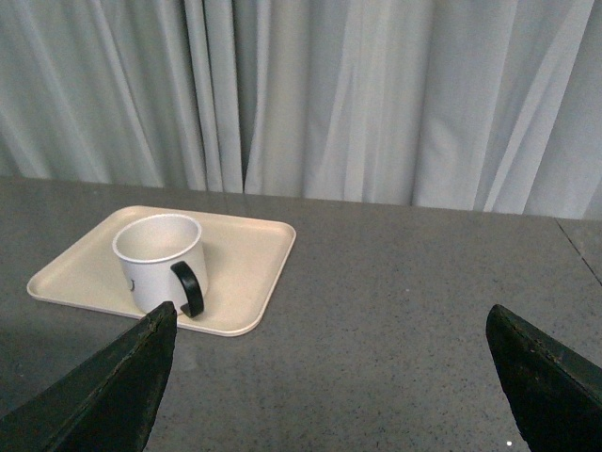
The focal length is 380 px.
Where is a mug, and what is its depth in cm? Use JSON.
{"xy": [157, 249], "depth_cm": 47.0}
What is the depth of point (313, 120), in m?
0.586
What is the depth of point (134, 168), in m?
0.731
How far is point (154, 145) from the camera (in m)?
0.697
